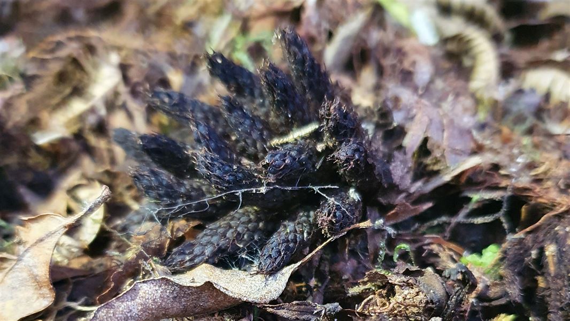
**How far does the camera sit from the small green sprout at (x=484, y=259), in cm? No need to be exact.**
10 cm.

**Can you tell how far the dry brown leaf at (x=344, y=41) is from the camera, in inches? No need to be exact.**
6 in.

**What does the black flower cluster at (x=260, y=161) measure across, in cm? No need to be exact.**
5 cm.

